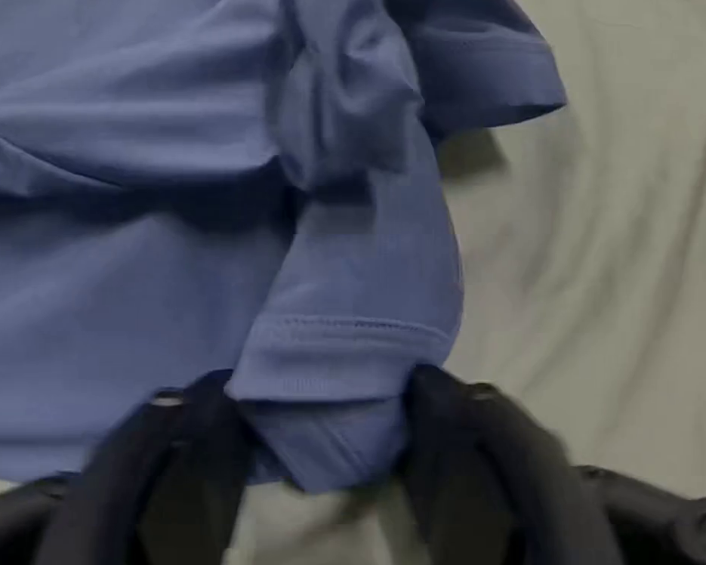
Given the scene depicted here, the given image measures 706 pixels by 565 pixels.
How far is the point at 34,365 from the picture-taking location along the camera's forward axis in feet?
0.493

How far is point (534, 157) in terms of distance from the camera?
0.142 meters

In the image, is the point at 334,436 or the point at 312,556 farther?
the point at 334,436

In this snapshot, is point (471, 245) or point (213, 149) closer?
point (471, 245)

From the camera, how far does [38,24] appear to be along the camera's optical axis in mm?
155

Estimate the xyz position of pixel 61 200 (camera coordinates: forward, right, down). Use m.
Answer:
(0.168, -0.137, -0.032)

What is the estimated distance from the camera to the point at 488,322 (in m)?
0.122

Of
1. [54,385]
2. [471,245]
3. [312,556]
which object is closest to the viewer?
[312,556]

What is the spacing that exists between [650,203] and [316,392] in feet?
0.457

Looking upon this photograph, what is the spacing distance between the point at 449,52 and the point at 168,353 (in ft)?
0.567

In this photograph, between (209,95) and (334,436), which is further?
(209,95)

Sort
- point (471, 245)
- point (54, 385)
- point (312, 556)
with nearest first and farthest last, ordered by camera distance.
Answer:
1. point (312, 556)
2. point (471, 245)
3. point (54, 385)

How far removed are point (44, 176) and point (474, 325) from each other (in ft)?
0.621

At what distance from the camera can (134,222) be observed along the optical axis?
168mm

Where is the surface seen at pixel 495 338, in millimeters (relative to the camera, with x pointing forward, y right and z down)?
(120, 41, 17)

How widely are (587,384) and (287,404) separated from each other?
92 millimetres

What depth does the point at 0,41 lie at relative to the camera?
0.150 metres

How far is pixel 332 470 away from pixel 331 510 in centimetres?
3.3

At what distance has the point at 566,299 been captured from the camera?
0.409 feet

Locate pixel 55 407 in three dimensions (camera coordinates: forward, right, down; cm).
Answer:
(14.7, -11.9, 5.8)

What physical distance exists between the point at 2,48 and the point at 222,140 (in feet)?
0.462

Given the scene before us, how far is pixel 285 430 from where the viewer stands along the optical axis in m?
0.137

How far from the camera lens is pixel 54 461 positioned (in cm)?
14.5
